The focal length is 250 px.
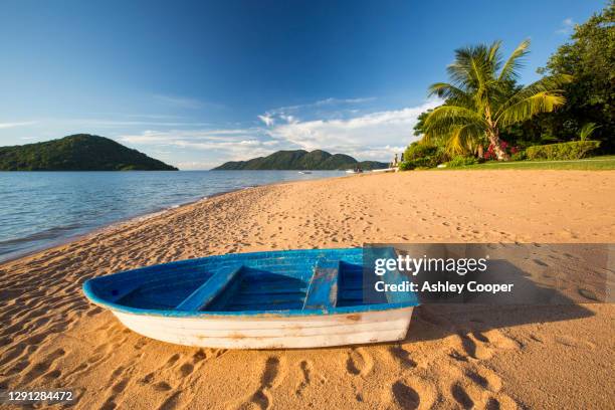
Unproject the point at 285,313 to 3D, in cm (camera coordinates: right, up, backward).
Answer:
(-20, -98, -227)

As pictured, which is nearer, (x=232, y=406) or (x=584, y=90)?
(x=232, y=406)

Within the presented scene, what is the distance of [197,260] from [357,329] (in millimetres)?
2623

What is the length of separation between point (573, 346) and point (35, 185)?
51769 mm

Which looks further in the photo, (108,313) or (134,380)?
(108,313)

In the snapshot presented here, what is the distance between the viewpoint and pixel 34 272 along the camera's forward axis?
218 inches

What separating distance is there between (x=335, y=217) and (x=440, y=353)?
6.31 m

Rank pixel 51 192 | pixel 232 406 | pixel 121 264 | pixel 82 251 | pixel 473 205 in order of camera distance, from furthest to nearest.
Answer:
pixel 51 192 → pixel 473 205 → pixel 82 251 → pixel 121 264 → pixel 232 406

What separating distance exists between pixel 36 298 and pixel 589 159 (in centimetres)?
2101

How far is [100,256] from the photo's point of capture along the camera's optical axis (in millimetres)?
6527

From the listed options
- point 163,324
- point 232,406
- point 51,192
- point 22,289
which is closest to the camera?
point 232,406

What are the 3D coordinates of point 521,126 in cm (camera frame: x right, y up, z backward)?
(1662, 614, -1953)

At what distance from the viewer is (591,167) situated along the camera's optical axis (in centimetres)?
967

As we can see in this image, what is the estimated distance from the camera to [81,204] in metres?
16.7

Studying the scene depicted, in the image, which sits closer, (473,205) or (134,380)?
(134,380)

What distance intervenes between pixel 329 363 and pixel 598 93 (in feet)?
76.5

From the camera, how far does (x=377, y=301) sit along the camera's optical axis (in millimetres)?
3131

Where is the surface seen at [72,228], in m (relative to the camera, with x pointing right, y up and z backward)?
(-9.64, -0.97, -10.31)

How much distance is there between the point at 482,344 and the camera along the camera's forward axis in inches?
103

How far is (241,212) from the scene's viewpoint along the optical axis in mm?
11672

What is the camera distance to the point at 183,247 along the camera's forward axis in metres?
6.79

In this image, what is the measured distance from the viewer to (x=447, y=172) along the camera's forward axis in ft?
53.7

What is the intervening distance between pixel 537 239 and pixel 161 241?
946cm
